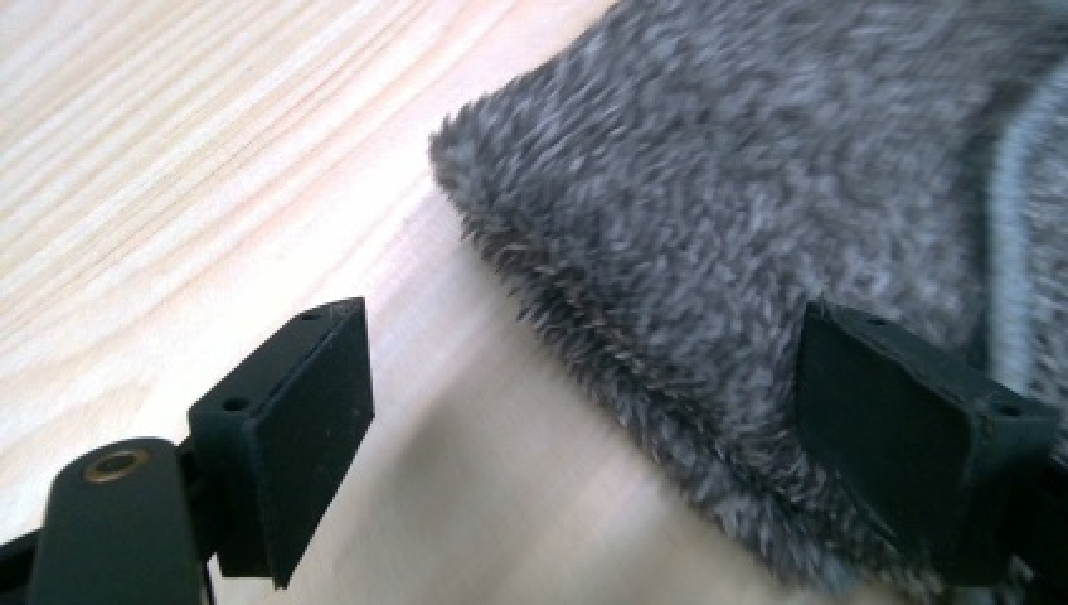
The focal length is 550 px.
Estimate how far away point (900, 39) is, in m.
0.119
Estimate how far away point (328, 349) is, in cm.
7.9
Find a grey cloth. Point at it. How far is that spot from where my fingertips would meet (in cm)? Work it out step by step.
Where the fingertips would meet: pixel (580, 339), depth ≈ 11.4 cm
Grey cloth: pixel (724, 170), depth ≈ 10.4 cm
Forward = object depth − fingertip depth = 10.4 − 11.4 = -1.0 cm
Right of the fingertips ≈ 2.6 cm
Down from the fingertips ≈ -3.3 cm
Total distance = √(forward² + right² + down²) = √((-1.0)² + 2.6² + (-3.3)²) = 4.3 cm
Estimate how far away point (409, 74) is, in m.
0.150
